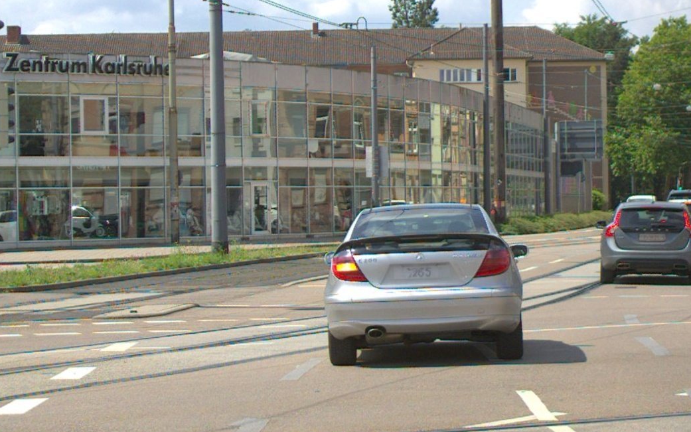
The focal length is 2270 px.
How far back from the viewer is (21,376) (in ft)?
62.3

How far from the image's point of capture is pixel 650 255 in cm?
3916

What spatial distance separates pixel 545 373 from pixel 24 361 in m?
5.45

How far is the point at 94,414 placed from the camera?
50.0ft

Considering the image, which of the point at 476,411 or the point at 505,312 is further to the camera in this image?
the point at 505,312

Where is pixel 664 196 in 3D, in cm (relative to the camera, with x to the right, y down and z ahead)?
(555, -33, 3970)

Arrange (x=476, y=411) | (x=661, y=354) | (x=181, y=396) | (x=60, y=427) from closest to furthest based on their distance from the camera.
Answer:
1. (x=60, y=427)
2. (x=476, y=411)
3. (x=181, y=396)
4. (x=661, y=354)

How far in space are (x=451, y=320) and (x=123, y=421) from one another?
4653 mm

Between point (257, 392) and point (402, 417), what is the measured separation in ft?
5.97

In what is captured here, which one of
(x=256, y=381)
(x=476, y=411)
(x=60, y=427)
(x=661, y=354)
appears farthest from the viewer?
(x=661, y=354)

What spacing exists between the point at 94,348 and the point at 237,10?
32017 mm

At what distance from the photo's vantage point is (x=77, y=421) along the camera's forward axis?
14.7 m

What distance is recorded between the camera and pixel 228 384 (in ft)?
57.0

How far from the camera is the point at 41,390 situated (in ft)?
58.0

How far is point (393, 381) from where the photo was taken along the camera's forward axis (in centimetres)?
1729

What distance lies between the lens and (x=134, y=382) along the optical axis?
1818 cm

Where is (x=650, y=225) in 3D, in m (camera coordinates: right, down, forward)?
(5.23, 0.16, 39.23)

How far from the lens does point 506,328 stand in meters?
18.7

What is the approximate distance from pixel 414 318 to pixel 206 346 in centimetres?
469

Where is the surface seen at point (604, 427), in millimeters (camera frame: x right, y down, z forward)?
(1607, 1307, 14172)

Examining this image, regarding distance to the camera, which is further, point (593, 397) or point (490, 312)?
point (490, 312)

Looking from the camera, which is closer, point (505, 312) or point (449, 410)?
point (449, 410)

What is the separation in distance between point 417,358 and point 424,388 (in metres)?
2.78
